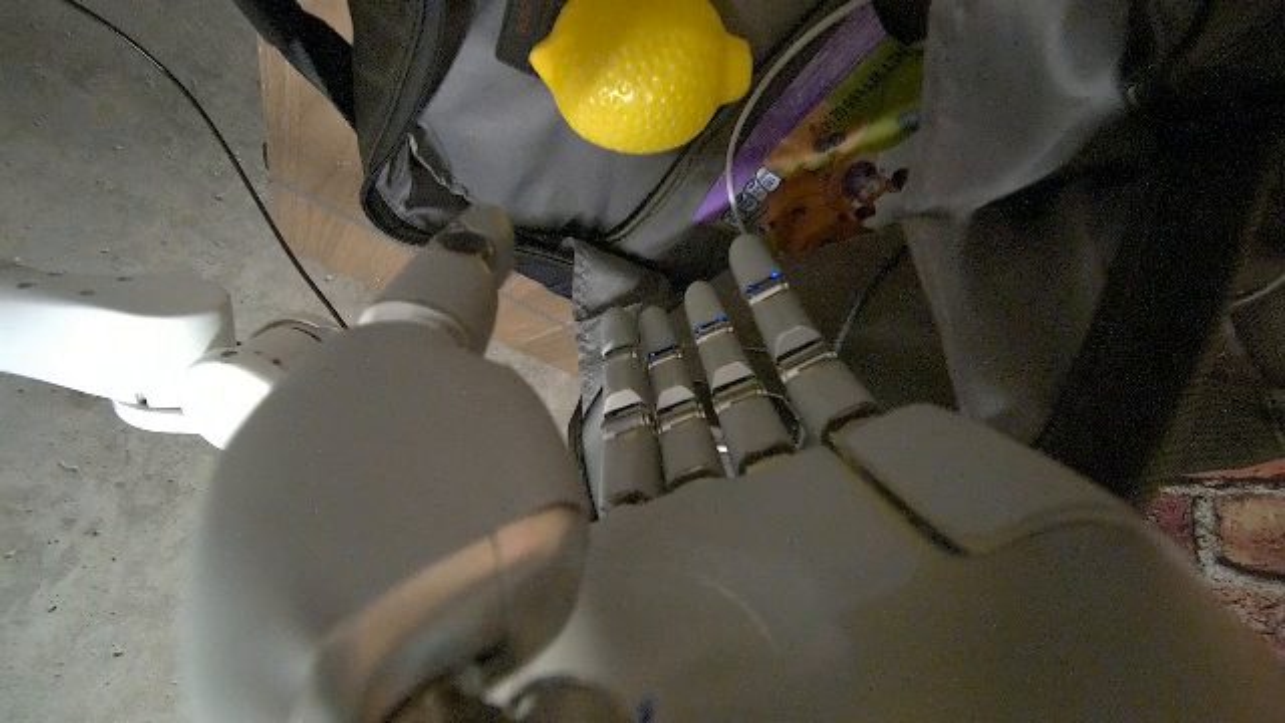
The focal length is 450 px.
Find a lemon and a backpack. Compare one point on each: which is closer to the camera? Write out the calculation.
Lemon: at (639, 63), depth ≈ 18.0 cm
Backpack: at (1091, 193), depth ≈ 14.8 cm
Comparison: 14.8 < 18.0
Answer: backpack
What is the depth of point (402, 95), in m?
0.198
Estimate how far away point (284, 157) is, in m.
0.463
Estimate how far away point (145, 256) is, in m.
0.630
